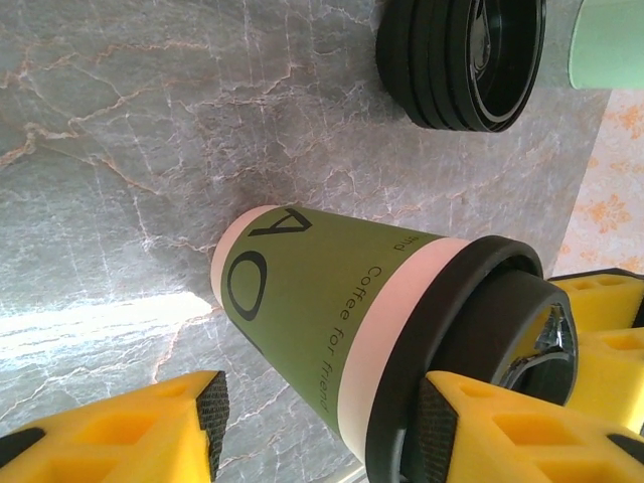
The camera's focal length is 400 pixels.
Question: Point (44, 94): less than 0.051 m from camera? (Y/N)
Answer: N.

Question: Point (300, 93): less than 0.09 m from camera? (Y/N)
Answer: N.

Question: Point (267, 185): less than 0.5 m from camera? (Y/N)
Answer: Y.

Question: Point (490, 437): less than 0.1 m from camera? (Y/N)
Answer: Y.

